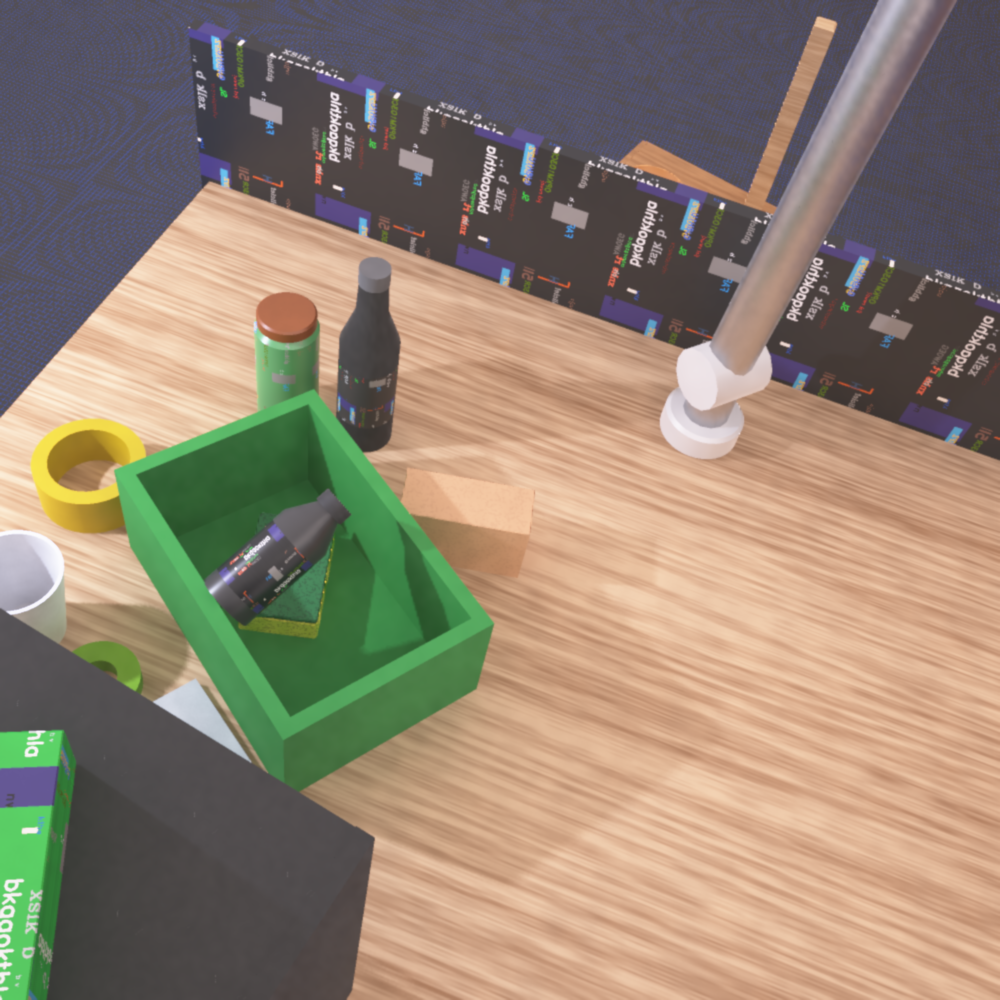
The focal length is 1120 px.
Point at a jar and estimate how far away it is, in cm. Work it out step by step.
Position in the image: (286, 348)
Endpoints: (255, 352), (319, 352)
Span in the image = 319 - 255 = 64 px
True span ≈ 6.2 cm
Depth = focal length · true span / span in the image = 1120 · 6.2 / 64 = 108.5 cm
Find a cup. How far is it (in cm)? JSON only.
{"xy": [32, 581], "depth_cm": 100.2}
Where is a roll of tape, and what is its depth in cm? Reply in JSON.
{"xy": [73, 453], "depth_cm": 110.8}
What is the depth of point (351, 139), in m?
1.286
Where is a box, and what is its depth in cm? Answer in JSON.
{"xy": [471, 520], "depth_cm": 105.7}
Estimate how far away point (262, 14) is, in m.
3.250
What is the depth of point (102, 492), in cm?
105.1
